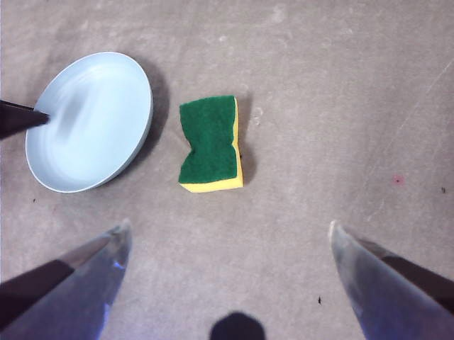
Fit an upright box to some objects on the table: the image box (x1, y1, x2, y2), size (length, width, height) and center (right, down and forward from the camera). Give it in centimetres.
1. green yellow sponge: [179, 96, 243, 193]; [10.2, 6.5, 3.8]; [-1.3, -2.7, 35.6] cm

